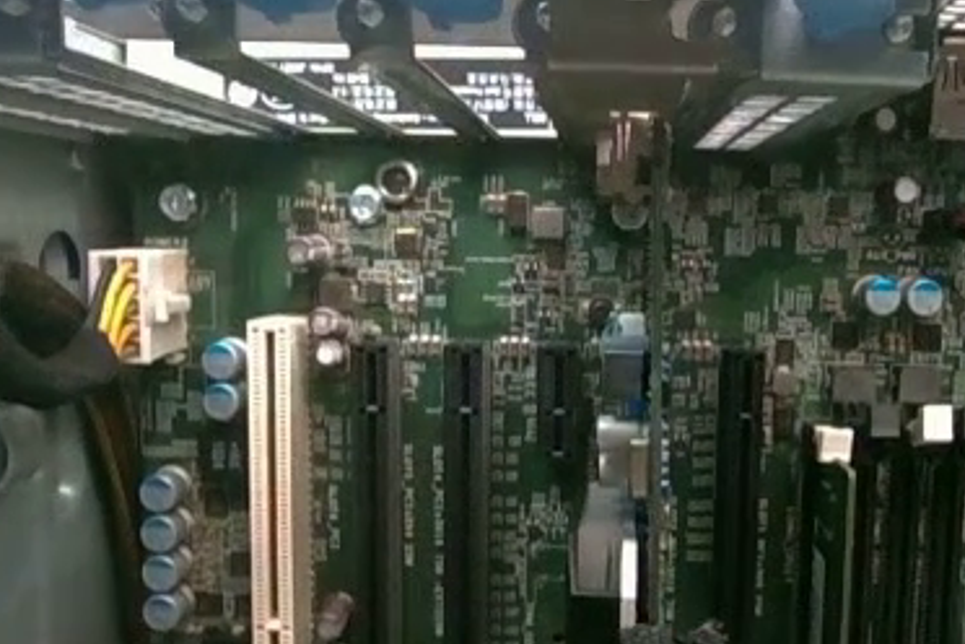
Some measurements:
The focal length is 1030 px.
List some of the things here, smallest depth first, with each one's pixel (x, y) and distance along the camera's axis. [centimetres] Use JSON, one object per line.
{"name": "white power connector", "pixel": [154, 323], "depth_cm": 20.9}
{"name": "blue capacitor", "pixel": [224, 359], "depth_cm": 22.2}
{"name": "blue capacitor", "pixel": [224, 401], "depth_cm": 22.3}
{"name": "blue capacitor", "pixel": [924, 294], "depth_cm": 22.4}
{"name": "blue capacitor", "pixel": [164, 531], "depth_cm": 22.5}
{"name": "black memory slot", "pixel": [561, 396], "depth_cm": 22.6}
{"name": "blue capacitor", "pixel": [164, 611], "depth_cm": 22.6}

